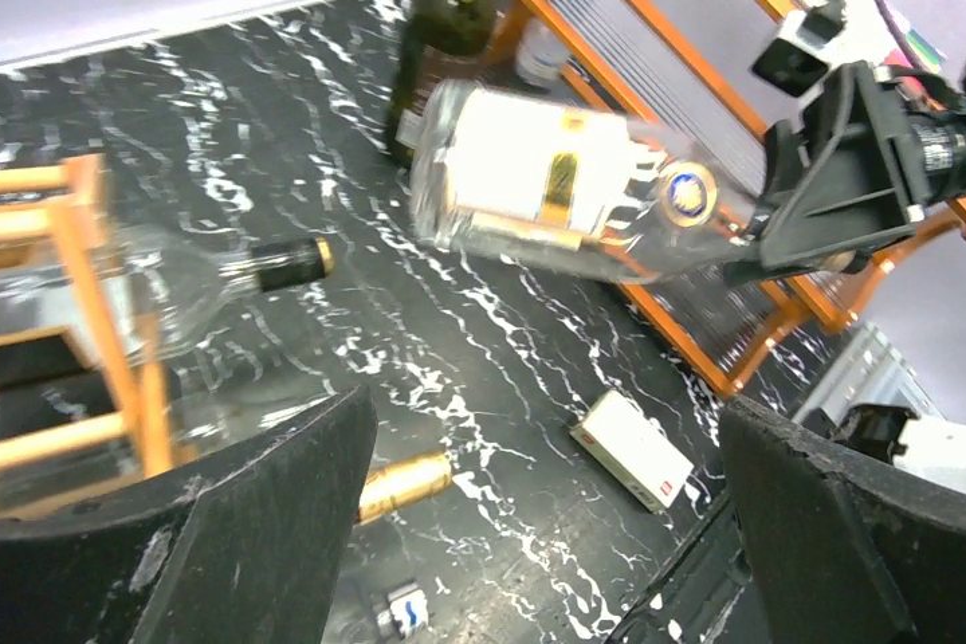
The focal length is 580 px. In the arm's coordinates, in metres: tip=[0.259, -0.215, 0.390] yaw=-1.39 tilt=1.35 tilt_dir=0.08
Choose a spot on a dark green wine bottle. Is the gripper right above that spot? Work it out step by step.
Dark green wine bottle: pixel (450, 27)
Going straight down, the gripper lands at: (385, 514)
Offset right in the image ≈ -0.004 m
Offset up in the image ≈ 0.368 m
Image right, in the arm's axes = (cos(yaw), sin(yaw)) = (cos(-1.39), sin(-1.39)) = (0.180, -0.984)
Image up, in the arm's axes = (-sin(yaw), cos(yaw)) = (0.984, 0.180)
Move = offset right * image right + offset up * image up = -0.004 * (0.180, -0.984) + 0.368 * (0.984, 0.180) = (0.361, 0.070) m
Target = tip + move = (0.259, -0.215) + (0.361, 0.070) = (0.620, -0.145) m
Distance to move = sqrt(0.361^2 + 0.070^2) = 0.368 m
Lined up (within 0.02 m)? 0.368 >= 0.02, so no
